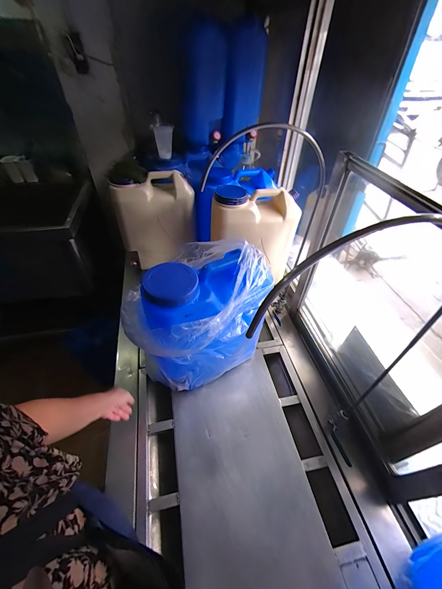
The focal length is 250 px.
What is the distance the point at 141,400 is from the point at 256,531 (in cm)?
45.3

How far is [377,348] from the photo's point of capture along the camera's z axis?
121.6cm

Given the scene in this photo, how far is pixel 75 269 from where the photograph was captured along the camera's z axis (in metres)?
1.218

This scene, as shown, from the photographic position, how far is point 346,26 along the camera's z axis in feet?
3.976

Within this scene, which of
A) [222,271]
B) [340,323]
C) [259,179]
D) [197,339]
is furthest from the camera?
[340,323]

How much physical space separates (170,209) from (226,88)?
61.9 cm

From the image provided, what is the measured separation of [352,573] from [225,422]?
406 millimetres

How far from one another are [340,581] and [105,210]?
1.412 m

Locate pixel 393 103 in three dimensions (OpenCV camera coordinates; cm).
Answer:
(69.5, -76.8, 100.4)

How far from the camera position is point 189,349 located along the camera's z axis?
54.1 cm

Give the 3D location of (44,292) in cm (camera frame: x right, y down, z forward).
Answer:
(-92.0, -1.3, 130.0)

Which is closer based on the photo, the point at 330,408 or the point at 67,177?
the point at 330,408

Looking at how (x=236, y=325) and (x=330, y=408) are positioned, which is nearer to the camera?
(x=236, y=325)

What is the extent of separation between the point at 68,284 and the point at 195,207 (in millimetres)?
769

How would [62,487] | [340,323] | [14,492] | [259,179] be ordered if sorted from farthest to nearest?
[340,323] > [259,179] > [62,487] > [14,492]

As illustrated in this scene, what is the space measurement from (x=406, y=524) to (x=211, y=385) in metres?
0.584

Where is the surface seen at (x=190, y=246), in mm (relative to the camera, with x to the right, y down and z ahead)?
(-85, -135, 701)

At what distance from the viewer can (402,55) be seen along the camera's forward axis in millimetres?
897

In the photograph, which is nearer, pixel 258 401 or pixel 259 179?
pixel 258 401

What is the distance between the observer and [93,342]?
1371 mm

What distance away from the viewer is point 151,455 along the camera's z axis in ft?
2.329

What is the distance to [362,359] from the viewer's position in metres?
0.738

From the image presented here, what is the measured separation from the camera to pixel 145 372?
0.854 m
